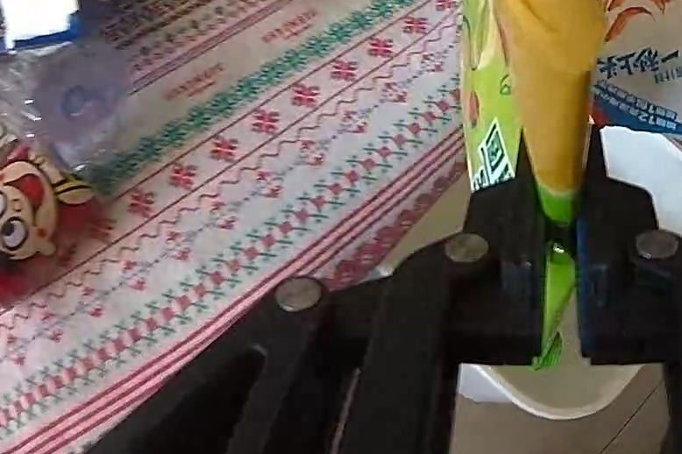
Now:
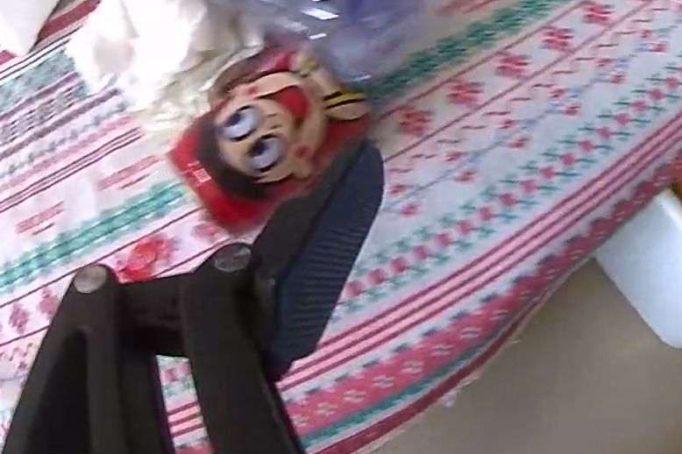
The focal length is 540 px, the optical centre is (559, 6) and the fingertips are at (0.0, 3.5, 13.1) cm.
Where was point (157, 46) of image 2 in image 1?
out of view
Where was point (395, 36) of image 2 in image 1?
[113, 127]
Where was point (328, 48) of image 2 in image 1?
[50, 142]
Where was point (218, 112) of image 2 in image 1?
out of view
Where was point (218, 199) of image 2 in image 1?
out of view
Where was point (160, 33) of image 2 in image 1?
out of view
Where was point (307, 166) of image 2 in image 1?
[50, 245]
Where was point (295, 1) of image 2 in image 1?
[16, 102]
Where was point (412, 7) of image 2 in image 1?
[119, 102]
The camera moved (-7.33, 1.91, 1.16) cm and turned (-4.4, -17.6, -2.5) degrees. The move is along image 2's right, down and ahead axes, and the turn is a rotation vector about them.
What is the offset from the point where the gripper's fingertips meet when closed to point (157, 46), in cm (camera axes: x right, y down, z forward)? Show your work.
In image 1: out of view, so can't triangulate
Estimated depth ~ 18.4 cm
Right of the camera ~ -17.3 cm
Down from the camera ~ 1.7 cm
From the fingertips = (right, down, depth) - fingertips = (-17.3, 1.7, 18.4) - (0.0, 3.5, 13.1) = (-17.3, -1.8, 5.3) cm
Is that point where the fingertips would close? no
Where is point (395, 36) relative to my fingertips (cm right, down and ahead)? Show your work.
In image 1: (113, 127)
Lens distortion: too large to triangulate
Estimated depth ~ 20.7 cm
Right of the camera ~ -6.5 cm
Down from the camera ~ 1.2 cm
From the fingertips = (right, down, depth) - fingertips = (-6.5, 1.2, 20.7) - (0.0, 3.5, 13.1) = (-6.5, -2.3, 7.6) cm
Is that point where the fingertips would close? no
